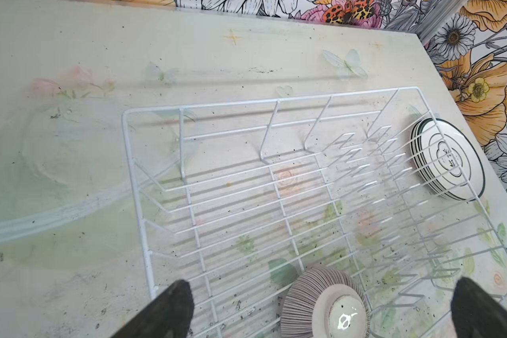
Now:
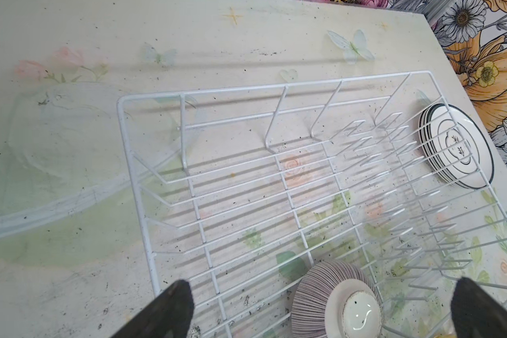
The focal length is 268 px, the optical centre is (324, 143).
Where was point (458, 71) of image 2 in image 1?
[450, 88]
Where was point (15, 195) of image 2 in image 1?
[25, 200]
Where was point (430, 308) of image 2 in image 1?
[422, 318]
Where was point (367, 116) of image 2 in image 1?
[360, 130]
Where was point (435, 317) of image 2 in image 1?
[426, 327]
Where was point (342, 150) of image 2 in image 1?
[334, 162]
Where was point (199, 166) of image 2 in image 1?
[196, 175]
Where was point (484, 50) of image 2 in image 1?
[475, 67]
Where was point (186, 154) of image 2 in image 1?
[185, 164]
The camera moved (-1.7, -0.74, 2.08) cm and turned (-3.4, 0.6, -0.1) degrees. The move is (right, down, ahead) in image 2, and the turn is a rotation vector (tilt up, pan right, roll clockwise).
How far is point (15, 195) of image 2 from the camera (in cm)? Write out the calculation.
In image 1: (25, 200)
Lens distortion: small
With the camera's turn undone = (25, 200) rotated by (3.4, -0.6, 0.1) degrees = (22, 184)
Parallax in y = 184 - 195 = -11 px
Pixels from centre = 184 - 143 = 41 px
Depth = (focal length * move down - pixels from centre * move ahead) / parallax = (268 * (-0.74) - 41 * 2.08) / (-11) = (-198.32 - 85.28) / (-11) = -283.6 / (-11) = 25.8 cm
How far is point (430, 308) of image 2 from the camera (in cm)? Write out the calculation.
In image 1: (422, 318)
Lens distortion: small, but non-square pixels can throw off triangulation
Estimated depth ~ 41.9 cm
